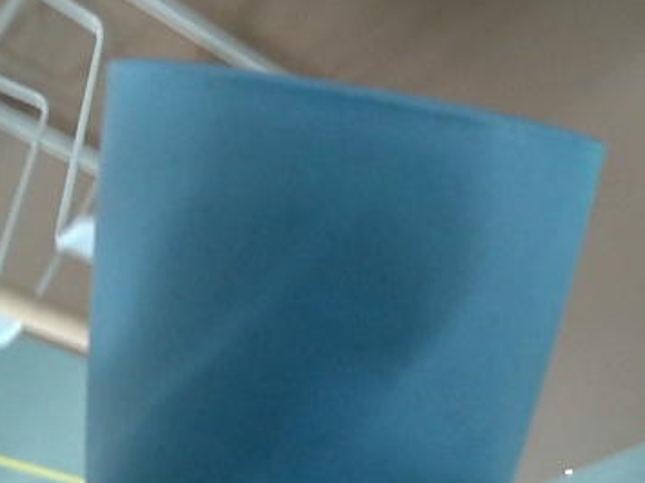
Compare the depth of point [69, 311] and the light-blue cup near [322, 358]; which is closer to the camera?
the light-blue cup near [322, 358]
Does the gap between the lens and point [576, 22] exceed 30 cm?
Yep.
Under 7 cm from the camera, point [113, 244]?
Nope.
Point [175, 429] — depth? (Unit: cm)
The camera is 14.2 cm from point [175, 429].
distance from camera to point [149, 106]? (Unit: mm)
I'd estimate 132 mm.
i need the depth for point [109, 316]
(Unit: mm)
It's about 146 mm away.
